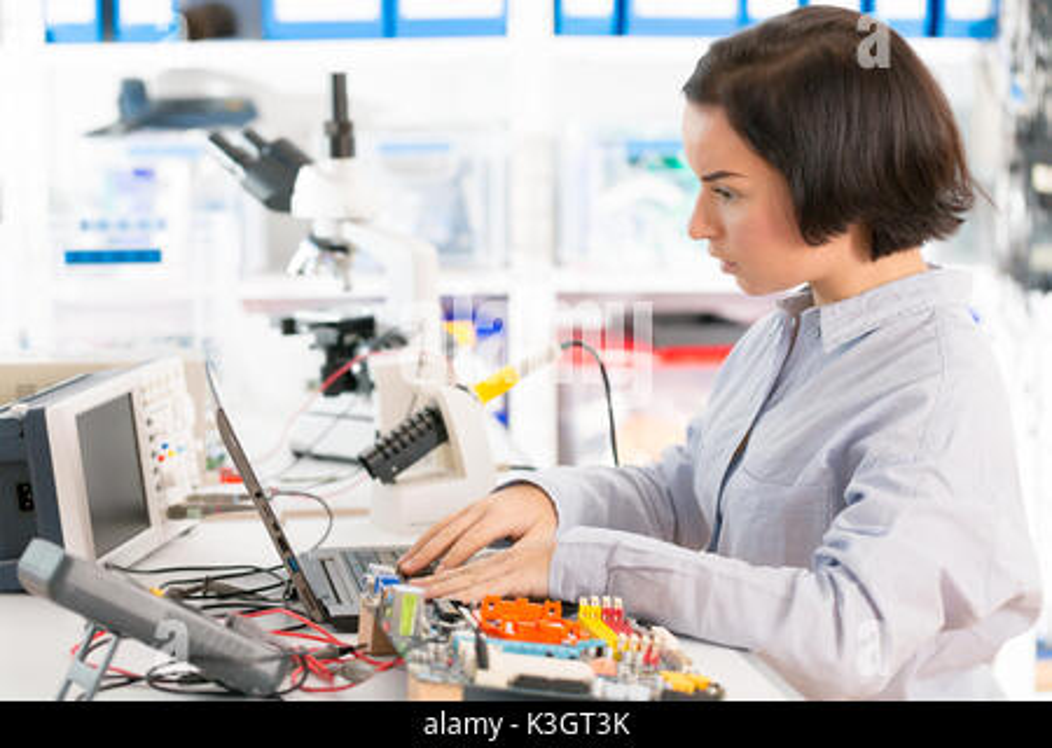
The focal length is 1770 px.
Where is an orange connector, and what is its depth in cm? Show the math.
Pixel: (527, 620)
Endpoints: (475, 613), (580, 632)
Size in the image = √((580 − 475)² + (632 − 613)²) = 107 px
Actual size ≈ 7.1 cm
Depth = focal length × actual size / size in the image = 1770 × 7.1 / 107 = 117.4 cm
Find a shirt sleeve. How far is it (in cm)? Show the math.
Pixel: (859, 573)
Endpoints: (559, 597), (1027, 536)
Size in the image = √((1027 − 559)² + (597 − 536)²) = 472 px
Actual size ≈ 31.3 cm
Depth = focal length × actual size / size in the image = 1770 × 31.3 / 472 = 117.4 cm
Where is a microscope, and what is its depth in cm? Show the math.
Pixel: (386, 340)
Endpoints: (284, 139), (452, 508)
Size in the image = √((452 − 284)² + (508 − 139)²) = 405 px
Actual size ≈ 39.8 cm
Depth = focal length × actual size / size in the image = 1770 × 39.8 / 405 = 173.9 cm
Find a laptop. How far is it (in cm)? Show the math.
Pixel: (316, 566)
Endpoints: (209, 370), (358, 613)
Size in the image = √((358 − 209)² + (613 − 370)²) = 285 px
Actual size ≈ 21.8 cm
Depth = focal length × actual size / size in the image = 1770 × 21.8 / 285 = 135.4 cm
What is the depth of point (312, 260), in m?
1.804
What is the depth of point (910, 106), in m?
1.249
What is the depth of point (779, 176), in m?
1.255
